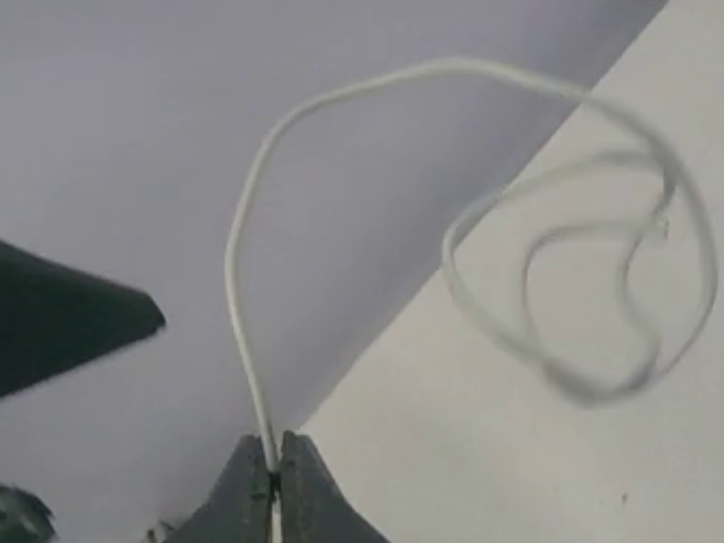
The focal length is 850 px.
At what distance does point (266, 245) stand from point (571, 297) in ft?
0.896

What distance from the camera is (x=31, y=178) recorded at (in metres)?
0.646

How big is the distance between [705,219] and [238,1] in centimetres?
37.7

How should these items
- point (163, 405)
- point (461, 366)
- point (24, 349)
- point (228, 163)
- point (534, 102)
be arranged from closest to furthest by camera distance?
point (24, 349) → point (461, 366) → point (228, 163) → point (163, 405) → point (534, 102)

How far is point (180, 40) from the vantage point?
2.168ft

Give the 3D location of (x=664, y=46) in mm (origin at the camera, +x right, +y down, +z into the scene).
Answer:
(240, -178, 715)

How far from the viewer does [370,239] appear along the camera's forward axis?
0.792m

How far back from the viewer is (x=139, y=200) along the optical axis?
2.259ft

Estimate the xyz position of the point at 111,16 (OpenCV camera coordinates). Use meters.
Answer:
(-0.188, -0.190, 0.633)

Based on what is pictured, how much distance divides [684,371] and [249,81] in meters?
0.397

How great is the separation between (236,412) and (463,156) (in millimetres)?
321

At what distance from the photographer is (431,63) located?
0.755 metres

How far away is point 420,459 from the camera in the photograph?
2.015 ft

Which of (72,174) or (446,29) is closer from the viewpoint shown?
(72,174)

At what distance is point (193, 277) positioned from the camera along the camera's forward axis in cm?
73.2

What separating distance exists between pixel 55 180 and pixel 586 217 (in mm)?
410

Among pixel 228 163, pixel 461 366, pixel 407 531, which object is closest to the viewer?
pixel 407 531

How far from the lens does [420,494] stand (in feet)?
1.946

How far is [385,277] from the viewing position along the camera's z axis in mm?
813

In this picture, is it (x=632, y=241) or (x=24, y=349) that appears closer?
(x=24, y=349)

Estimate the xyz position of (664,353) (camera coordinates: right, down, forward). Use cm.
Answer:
(18.4, 5.1, 53.1)

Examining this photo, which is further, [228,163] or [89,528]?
[89,528]

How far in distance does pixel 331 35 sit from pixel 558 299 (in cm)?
28.5
